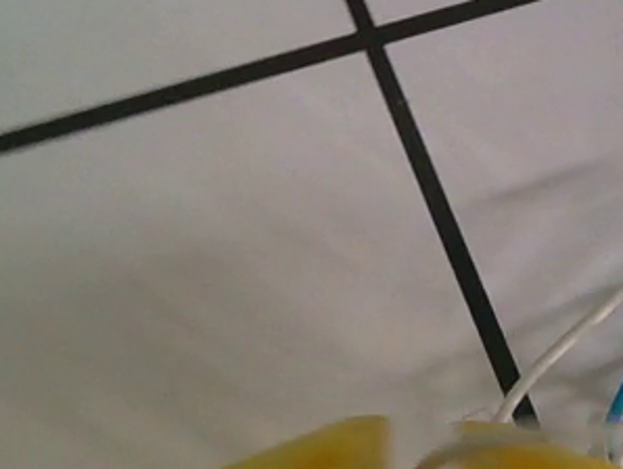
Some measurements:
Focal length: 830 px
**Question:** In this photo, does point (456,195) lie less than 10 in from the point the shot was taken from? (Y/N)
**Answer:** Y.

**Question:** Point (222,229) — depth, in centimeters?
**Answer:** Approximately 14.1 cm.

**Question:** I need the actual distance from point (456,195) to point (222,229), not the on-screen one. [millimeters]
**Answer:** Approximately 41 mm.

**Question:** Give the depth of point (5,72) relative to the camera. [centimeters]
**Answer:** Approximately 14.5 cm.

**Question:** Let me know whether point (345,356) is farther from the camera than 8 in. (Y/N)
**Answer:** N.

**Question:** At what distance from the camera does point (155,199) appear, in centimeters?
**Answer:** Approximately 14.1 cm.

